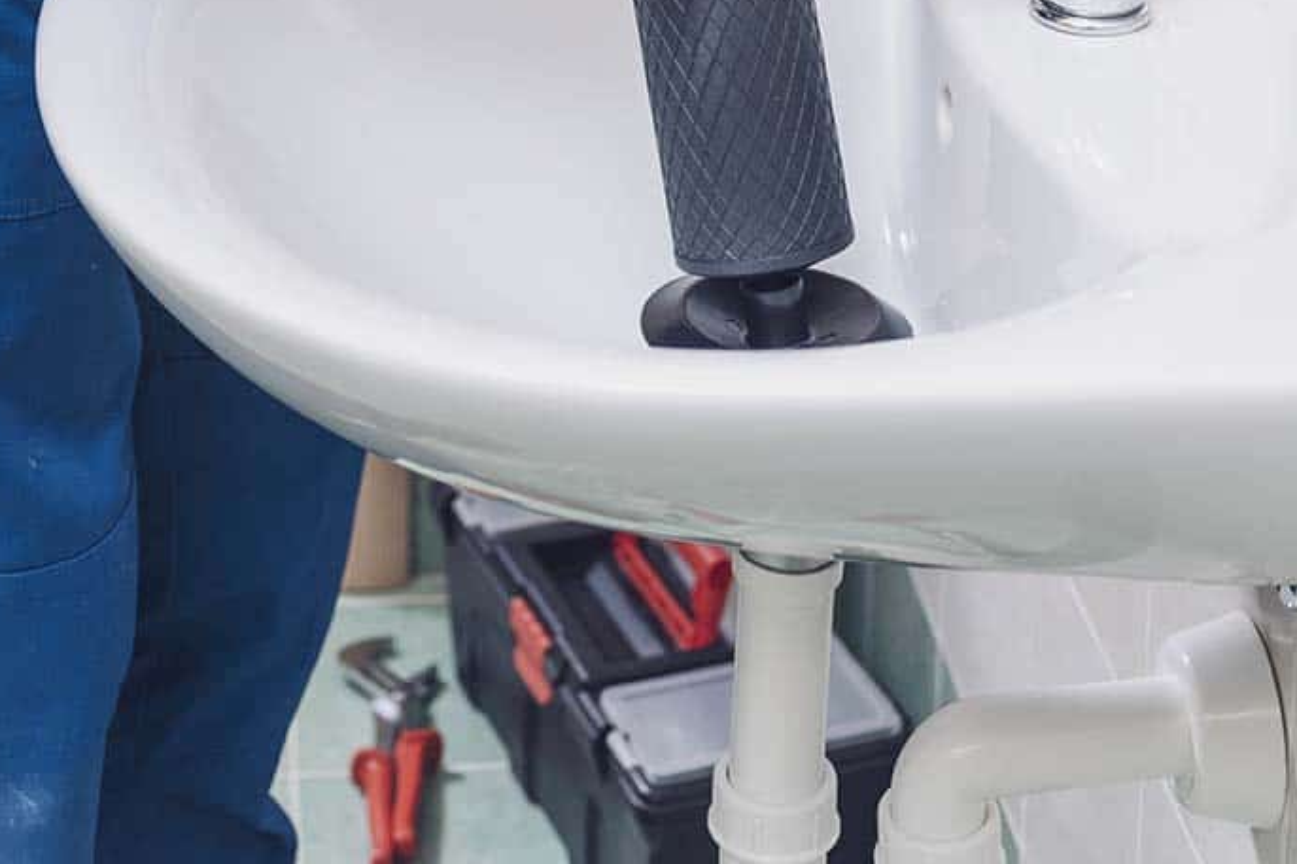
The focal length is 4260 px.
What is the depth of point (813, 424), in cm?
149.4
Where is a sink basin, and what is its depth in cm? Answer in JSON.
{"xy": [993, 201], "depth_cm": 179.8}
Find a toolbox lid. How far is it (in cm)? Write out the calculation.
Position in the image: (702, 719)
Edges: (607, 736), (893, 702)
Apparent size = sqrt((893 - 607)^2 + (736 - 702)^2) = 288 px
Real size: about 17.8 cm
Distance from the camera = focal length * real size / apparent size = 4260 * 17.8 / 288 = 263.3 cm
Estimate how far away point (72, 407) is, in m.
1.96
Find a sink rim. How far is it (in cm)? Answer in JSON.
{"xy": [789, 382], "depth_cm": 149.0}
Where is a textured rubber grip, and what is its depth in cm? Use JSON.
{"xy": [738, 97], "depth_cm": 177.1}
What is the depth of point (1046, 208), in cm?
173.8
